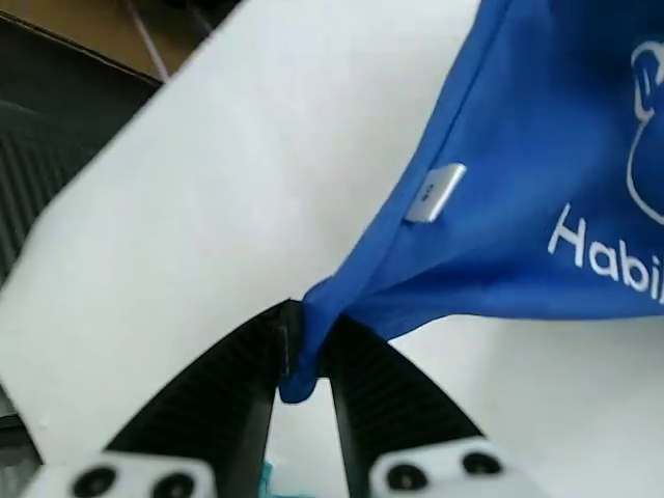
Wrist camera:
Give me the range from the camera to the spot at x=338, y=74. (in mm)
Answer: Estimated at 369 mm.
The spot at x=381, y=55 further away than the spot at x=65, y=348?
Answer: Nope.
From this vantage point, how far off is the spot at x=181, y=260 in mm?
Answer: It's roughly 421 mm from the lens.
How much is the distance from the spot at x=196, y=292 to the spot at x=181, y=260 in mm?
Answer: Estimated: 33 mm.
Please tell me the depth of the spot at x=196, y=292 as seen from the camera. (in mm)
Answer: Depth: 412 mm.
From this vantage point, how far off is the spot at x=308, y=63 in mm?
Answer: The camera is 378 mm from the spot at x=308, y=63.
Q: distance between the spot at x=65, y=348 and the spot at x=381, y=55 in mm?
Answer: That's roughly 401 mm.
